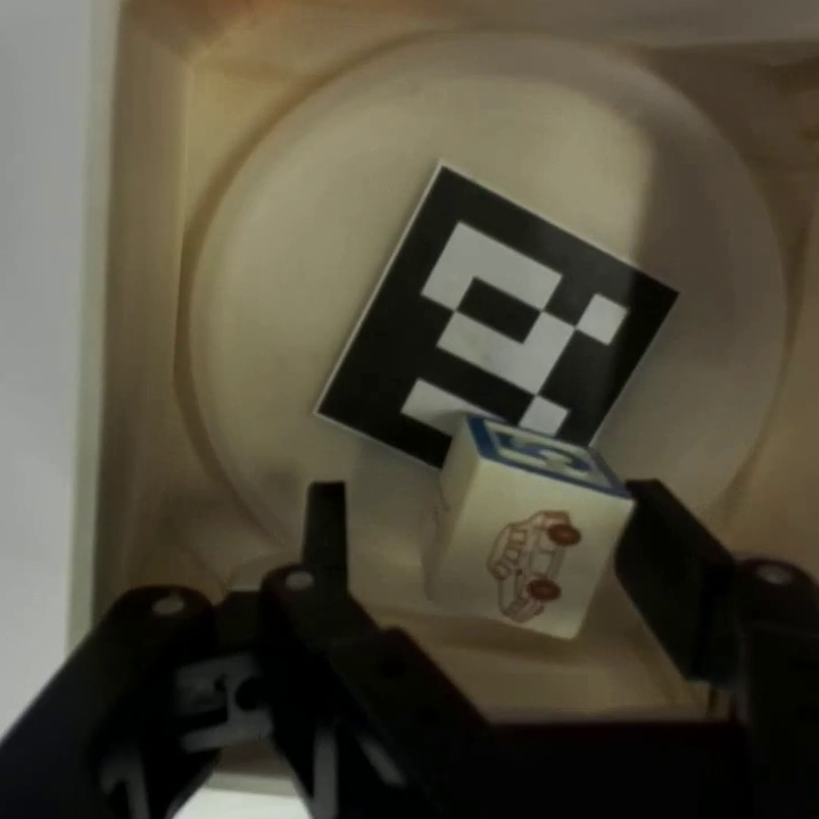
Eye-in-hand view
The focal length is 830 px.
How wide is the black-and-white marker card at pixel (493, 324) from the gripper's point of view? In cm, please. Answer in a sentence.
The real-world width of the black-and-white marker card at pixel (493, 324) is close to 5.3cm.

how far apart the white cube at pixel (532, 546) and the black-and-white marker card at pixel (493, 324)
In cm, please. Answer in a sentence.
Taking depth into account, the white cube at pixel (532, 546) and the black-and-white marker card at pixel (493, 324) are 4.4cm apart.

